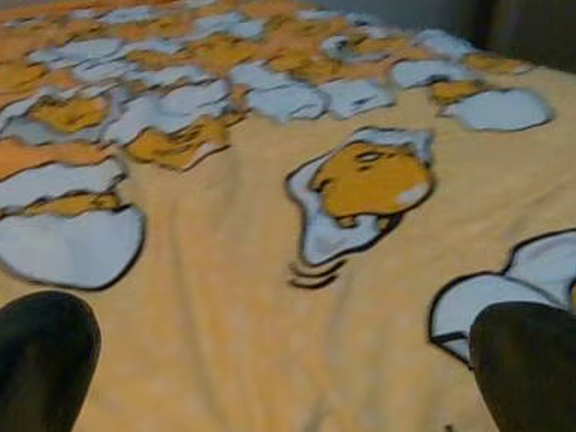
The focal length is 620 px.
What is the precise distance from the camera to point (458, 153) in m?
0.62

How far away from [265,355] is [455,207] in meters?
0.24

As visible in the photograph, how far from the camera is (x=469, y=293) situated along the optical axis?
42.9 cm

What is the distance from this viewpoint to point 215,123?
0.69 meters

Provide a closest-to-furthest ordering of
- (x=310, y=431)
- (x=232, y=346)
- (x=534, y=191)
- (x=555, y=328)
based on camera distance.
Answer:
1. (x=555, y=328)
2. (x=310, y=431)
3. (x=232, y=346)
4. (x=534, y=191)

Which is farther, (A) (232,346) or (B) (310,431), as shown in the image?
(A) (232,346)

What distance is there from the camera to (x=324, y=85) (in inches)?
31.85

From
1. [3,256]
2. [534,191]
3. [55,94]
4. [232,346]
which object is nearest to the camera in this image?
[232,346]

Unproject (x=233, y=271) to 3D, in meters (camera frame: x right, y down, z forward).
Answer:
(-0.039, 0.040, 0.439)

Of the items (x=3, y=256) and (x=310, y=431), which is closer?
(x=310, y=431)

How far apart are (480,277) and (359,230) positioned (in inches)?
3.84

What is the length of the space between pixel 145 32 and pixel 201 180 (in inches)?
24.10

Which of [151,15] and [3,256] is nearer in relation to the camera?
[3,256]

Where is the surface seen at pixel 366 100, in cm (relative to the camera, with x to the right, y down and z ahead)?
(9.3, -13.6, 75.8)

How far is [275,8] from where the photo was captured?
122.9 centimetres

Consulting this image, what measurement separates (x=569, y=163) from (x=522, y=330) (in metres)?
0.56

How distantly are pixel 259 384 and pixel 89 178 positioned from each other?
0.31 metres

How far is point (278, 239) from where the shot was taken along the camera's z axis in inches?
18.79

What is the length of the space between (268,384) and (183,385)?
0.05m

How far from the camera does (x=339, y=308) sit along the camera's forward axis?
15.98 inches

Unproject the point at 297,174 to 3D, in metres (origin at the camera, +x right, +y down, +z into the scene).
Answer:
(0.008, -0.037, 0.577)

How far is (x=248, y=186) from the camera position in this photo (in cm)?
55.6

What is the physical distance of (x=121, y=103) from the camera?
75.6 cm
